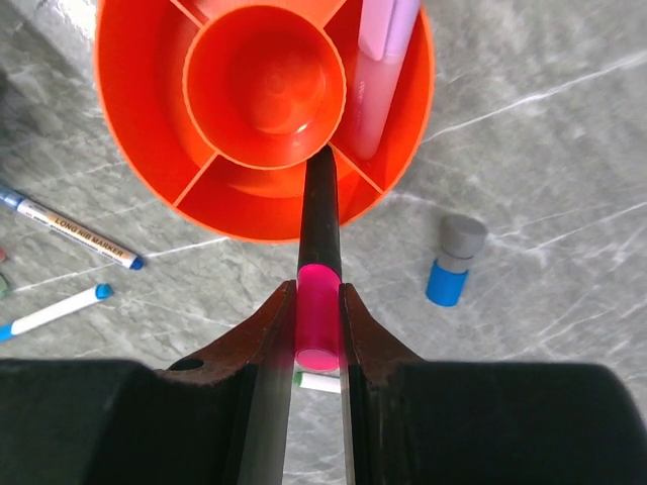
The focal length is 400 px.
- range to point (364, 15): 15.8 cm
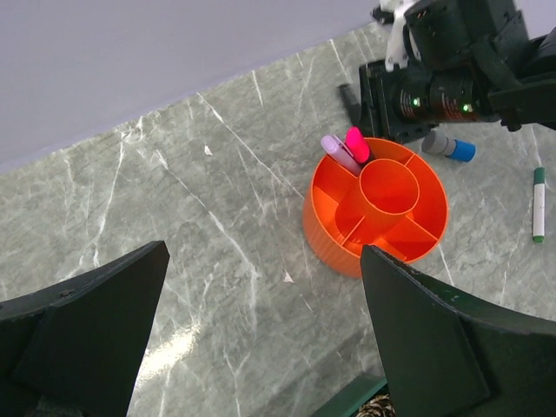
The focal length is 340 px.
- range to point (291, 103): 50.1 cm
